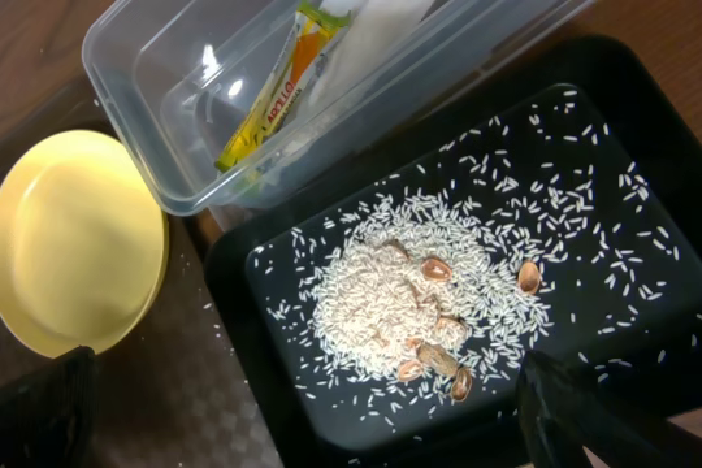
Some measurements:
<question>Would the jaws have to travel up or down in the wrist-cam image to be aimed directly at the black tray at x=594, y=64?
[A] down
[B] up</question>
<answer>[B] up</answer>
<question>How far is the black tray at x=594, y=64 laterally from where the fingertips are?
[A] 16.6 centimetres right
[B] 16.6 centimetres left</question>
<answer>[A] 16.6 centimetres right</answer>
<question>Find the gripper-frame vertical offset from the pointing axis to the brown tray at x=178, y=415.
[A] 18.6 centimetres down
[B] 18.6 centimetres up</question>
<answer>[A] 18.6 centimetres down</answer>
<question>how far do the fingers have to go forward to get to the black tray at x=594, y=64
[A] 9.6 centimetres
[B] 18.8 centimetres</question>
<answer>[B] 18.8 centimetres</answer>
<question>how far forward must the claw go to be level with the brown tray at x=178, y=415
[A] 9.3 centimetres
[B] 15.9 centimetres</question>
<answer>[B] 15.9 centimetres</answer>
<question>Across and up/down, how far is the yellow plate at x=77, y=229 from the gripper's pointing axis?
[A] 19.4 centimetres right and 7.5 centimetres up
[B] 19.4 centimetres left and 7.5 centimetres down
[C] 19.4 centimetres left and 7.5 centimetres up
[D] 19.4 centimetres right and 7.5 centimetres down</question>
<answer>[B] 19.4 centimetres left and 7.5 centimetres down</answer>
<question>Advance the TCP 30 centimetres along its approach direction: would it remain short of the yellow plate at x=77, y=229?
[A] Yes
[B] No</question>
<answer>[B] No</answer>
